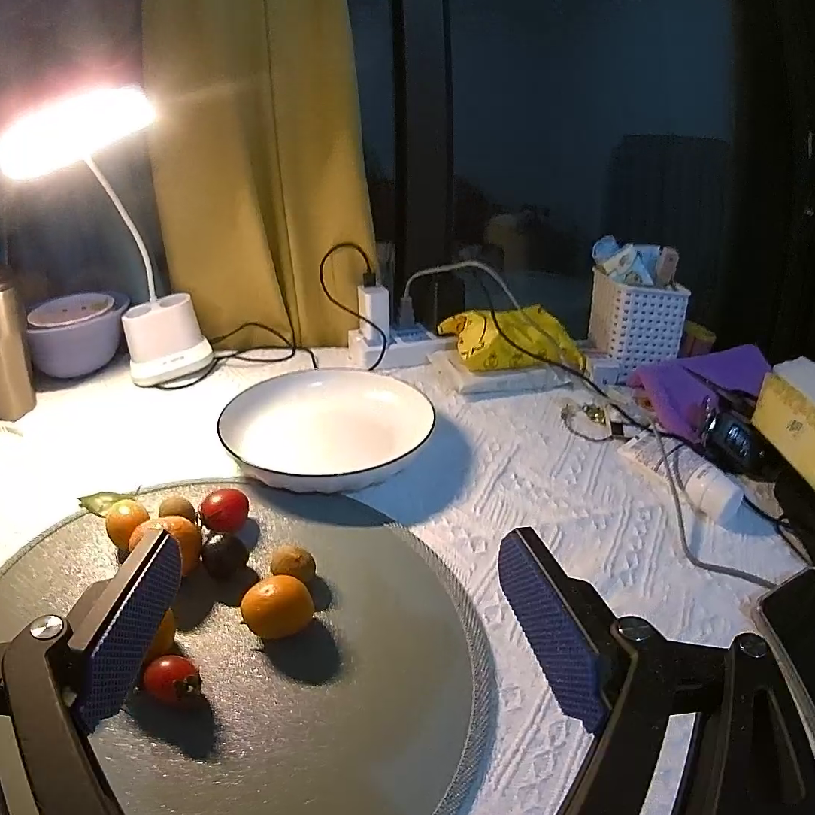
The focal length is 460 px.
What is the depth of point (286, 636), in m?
0.221
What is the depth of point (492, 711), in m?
0.176
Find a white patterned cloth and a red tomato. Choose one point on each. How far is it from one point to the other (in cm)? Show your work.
White patterned cloth: pixel (502, 465), depth ~ 35.1 cm
Red tomato: pixel (226, 509), depth ~ 28.2 cm
Difference in the image plane ~ 20.2 cm
Depth difference = 35.1 - 28.2 = 6.9 cm
Total distance = sqrt(difference in the image plane**2 + depth difference**2) = sqrt(20.2**2 + 6.9**2) = 21.3 cm
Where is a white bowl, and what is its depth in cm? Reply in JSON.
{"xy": [322, 431], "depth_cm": 39.7}
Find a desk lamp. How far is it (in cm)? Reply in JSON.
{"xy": [59, 135], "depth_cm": 31.1}
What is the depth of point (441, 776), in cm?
14.8
